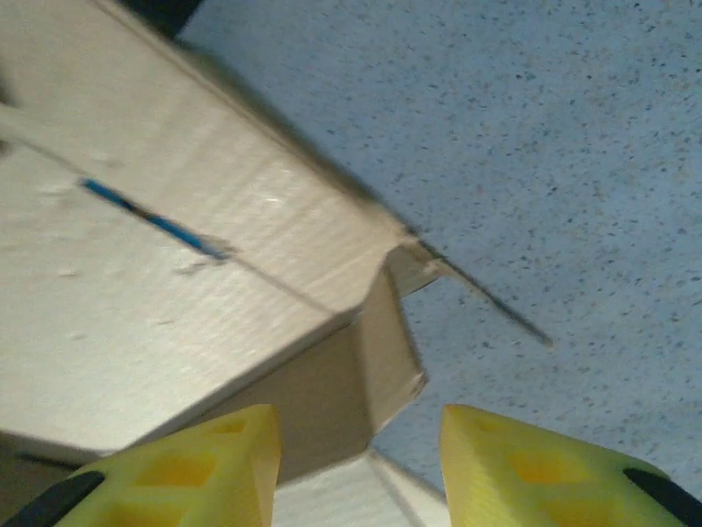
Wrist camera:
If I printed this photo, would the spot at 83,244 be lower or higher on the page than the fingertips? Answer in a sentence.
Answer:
In the photo, the spot at 83,244 appears higher than the fingertips.
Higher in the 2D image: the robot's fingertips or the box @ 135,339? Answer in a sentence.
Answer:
The box @ 135,339 is higher in the 2D image.
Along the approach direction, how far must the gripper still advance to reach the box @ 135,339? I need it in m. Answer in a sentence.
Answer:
The axial distance from the jaws to the box @ 135,339 is 0.058 metres.
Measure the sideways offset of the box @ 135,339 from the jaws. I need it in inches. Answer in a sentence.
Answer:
The left-right offset of the box @ 135,339 with respect to the end effector is 3.1 inches to the left.
